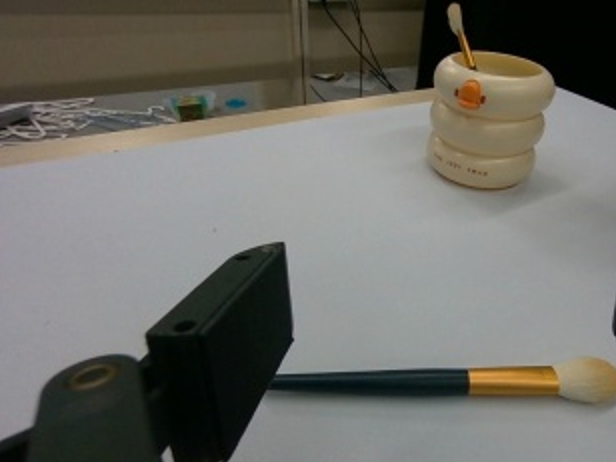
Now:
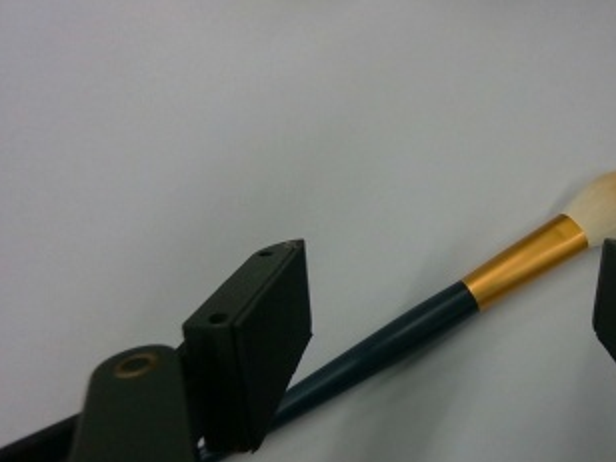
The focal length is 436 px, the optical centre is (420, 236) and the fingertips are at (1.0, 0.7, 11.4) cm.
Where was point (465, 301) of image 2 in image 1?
[459, 377]
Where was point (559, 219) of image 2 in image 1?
[545, 366]
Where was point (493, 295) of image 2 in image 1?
[483, 386]
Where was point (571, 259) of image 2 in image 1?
[545, 397]
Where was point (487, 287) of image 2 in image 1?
[479, 379]
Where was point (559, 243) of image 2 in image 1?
[540, 379]
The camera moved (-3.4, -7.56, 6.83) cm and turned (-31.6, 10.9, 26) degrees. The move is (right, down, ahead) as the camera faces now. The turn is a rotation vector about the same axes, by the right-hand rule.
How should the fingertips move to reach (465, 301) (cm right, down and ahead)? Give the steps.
Match in image 1: (459, 377)
Lens distortion: small
With the camera's turn undone = (459, 377) rotated by (31.6, -10.9, -26) degrees = (379, 125)
Parallax in y = 125 - 301 = -176 px
Pixels from centre = 125 - 236 = -111 px
Depth = (focal length * move down - pixels from centre * move ahead) / parallax = (436 * (-7.56) - (-111) * 6.83) / (-176) = (-3296.16 - (-758.13)) / (-176) = -2538.03 / (-176) = 14.4 cm
Right of the camera = (x - centre x) * depth / focal length = (465 - 420) * 14.4 / 436 = 1.5 cm
Down from the camera = (y - centre y) * depth / focal length = (301 - 236) * 14.4 / 436 = 2.1 cm
From the fingertips = (right, down, depth) - fingertips = (1.5, 2.1, 14.4) - (1.0, 0.7, 11.4) = (0.5, 1.4, 3.0) cm
Is that point where the fingertips would close? no
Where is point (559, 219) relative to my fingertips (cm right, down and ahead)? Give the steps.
Match in image 1: (545, 366)
Lens distortion: small
With the camera's turn undone = (545, 366) rotated by (31.6, -10.9, -26) degrees = (450, 78)
Parallax in y = 78 - 219 = -141 px
Pixels from centre = 78 - 236 = -158 px
Depth = (focal length * move down - pixels from centre * move ahead) / parallax = (436 * (-7.56) - (-158) * 6.83) / (-141) = (-3296.16 - (-1079.14)) / (-141) = -2217.02 / (-141) = 15.7 cm
Right of the camera = (x - centre x) * depth / focal length = (559 - 420) * 15.7 / 436 = 5.0 cm
Down from the camera = (y - centre y) * depth / focal length = (219 - 236) * 15.7 / 436 = -0.6 cm
From the fingertips = (right, down, depth) - fingertips = (5.0, -0.6, 15.7) - (1.0, 0.7, 11.4) = (4.0, -1.3, 4.3) cm
Is that point where the fingertips would close? no
